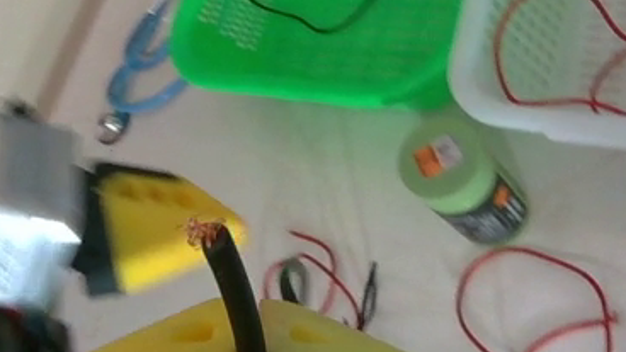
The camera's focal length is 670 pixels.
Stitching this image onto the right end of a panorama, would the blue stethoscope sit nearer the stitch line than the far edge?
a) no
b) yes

b)

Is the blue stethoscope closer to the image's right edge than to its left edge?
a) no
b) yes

a)

